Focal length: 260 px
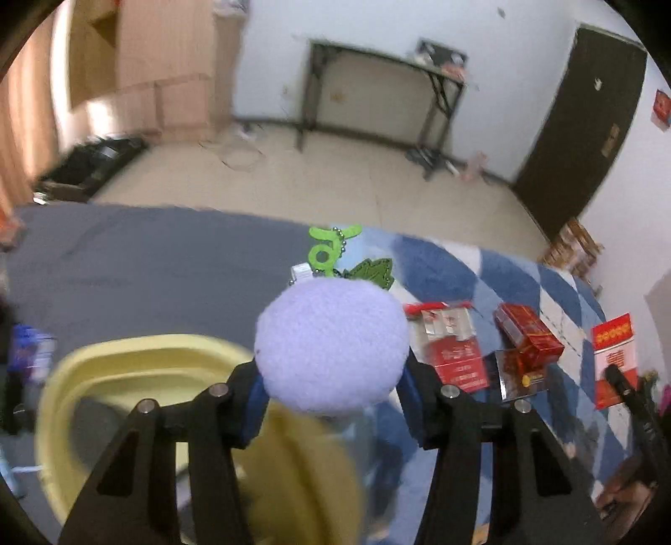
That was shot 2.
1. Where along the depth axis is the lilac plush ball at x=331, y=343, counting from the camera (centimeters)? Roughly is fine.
Around 9 centimetres
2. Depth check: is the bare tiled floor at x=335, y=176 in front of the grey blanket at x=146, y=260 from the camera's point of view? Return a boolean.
False
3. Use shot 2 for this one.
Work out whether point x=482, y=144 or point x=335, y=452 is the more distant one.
Point x=482, y=144
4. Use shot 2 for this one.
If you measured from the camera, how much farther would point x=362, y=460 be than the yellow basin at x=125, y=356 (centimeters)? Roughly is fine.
Around 3 centimetres
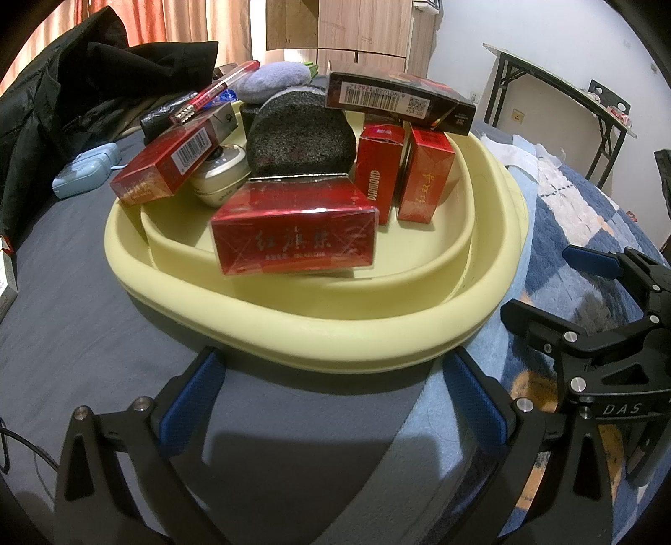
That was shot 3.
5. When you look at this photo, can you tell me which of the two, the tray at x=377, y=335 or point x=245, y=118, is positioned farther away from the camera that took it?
Point x=245, y=118
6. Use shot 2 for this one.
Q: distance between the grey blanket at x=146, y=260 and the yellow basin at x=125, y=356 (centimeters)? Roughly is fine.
Around 13 centimetres
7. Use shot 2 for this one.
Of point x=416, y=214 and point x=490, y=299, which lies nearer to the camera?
Point x=490, y=299
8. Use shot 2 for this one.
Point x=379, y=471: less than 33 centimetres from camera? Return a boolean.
True
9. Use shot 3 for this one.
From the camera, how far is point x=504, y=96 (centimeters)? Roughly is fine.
Around 119 centimetres
